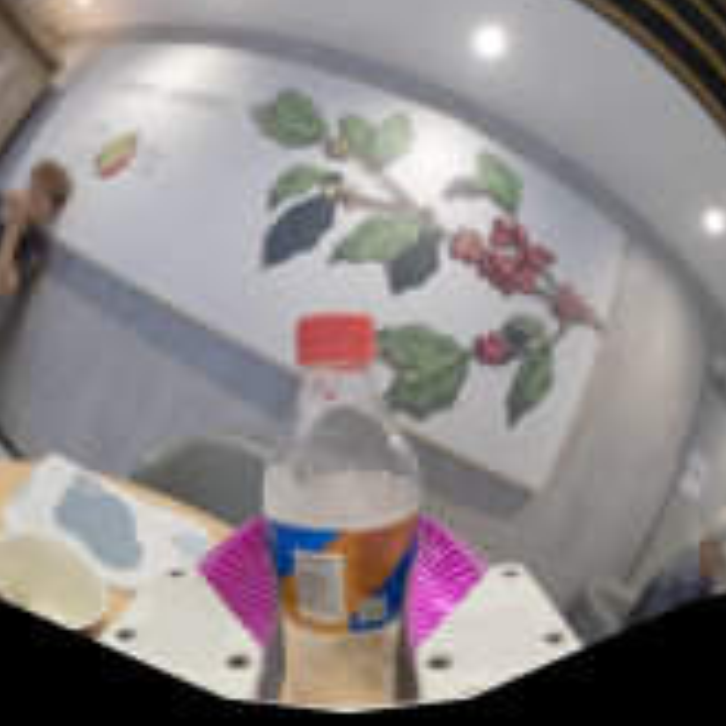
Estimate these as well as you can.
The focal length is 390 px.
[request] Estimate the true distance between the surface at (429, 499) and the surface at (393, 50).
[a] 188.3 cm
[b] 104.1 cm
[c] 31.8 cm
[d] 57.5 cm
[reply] a
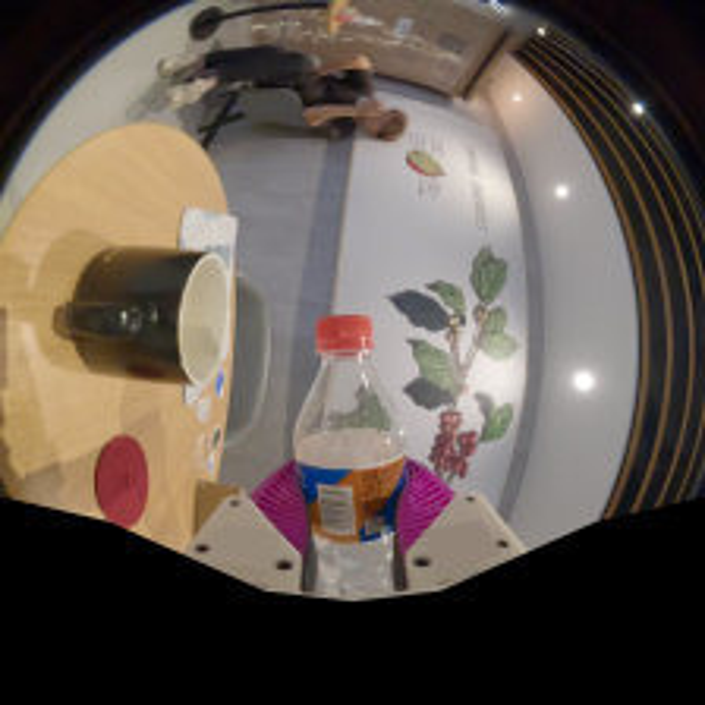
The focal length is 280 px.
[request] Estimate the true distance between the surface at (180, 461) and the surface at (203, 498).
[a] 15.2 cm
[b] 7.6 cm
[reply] b
